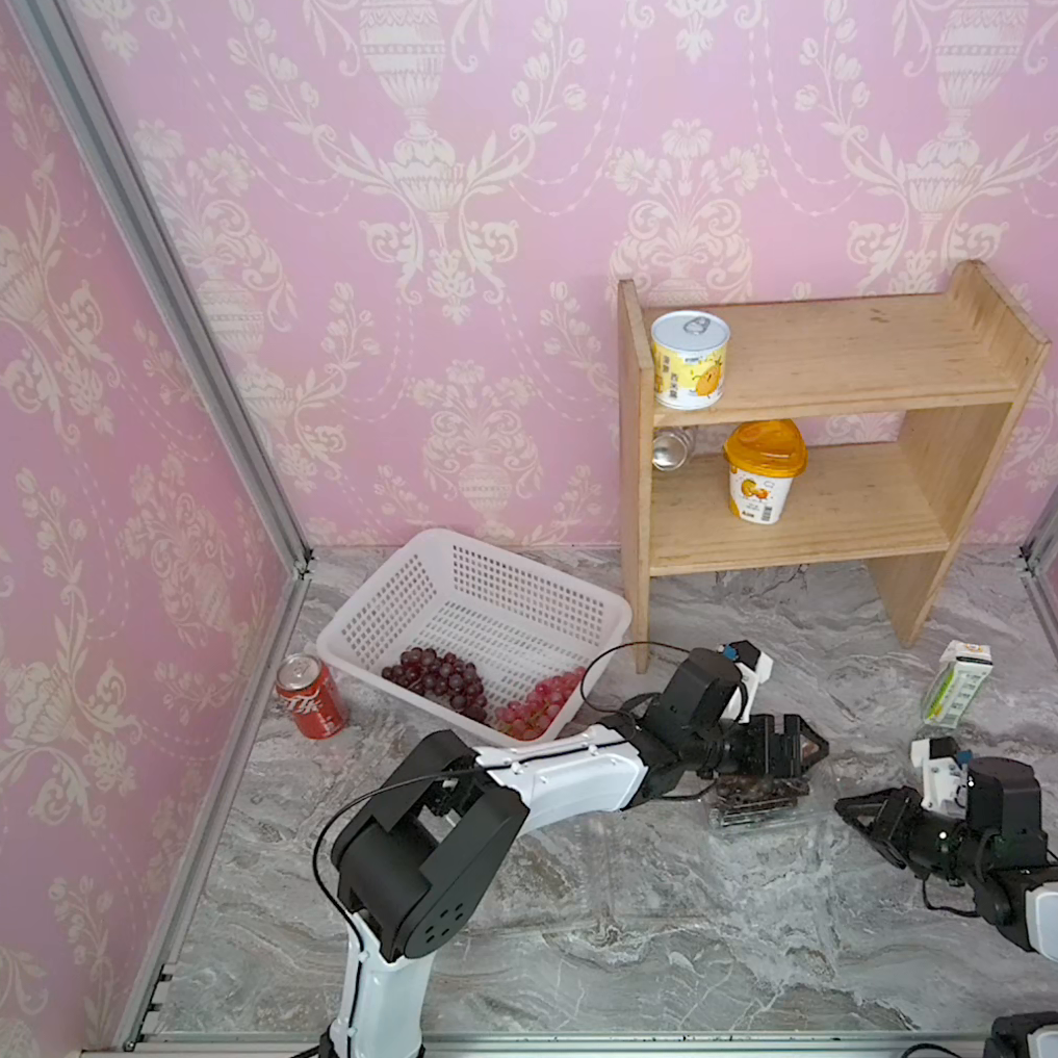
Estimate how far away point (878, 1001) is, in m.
0.816
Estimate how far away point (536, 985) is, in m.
0.828
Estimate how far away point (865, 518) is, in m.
0.971
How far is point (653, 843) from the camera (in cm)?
92.7
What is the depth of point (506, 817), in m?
0.504
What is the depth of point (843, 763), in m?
0.995
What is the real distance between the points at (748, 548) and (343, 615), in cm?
53.5
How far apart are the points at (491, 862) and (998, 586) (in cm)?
97.6
